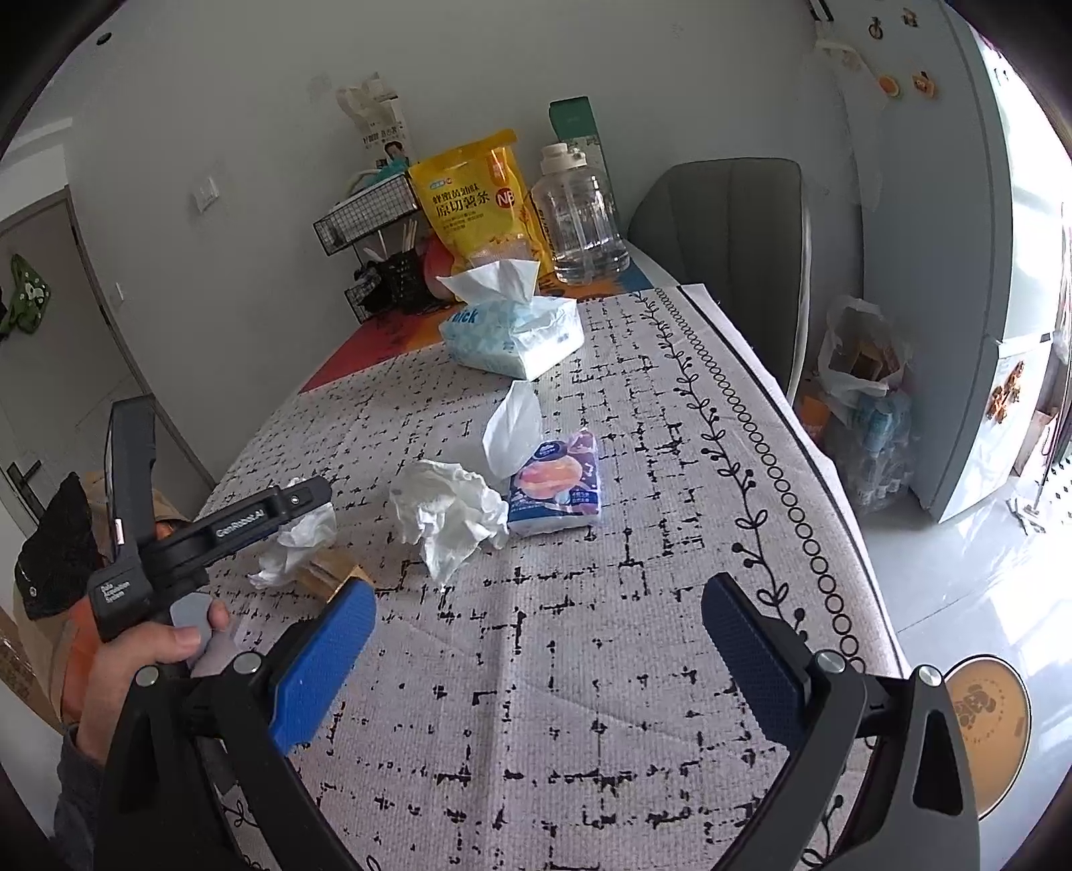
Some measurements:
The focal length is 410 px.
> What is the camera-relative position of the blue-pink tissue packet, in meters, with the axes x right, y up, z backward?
(0.012, -0.016, -0.239)
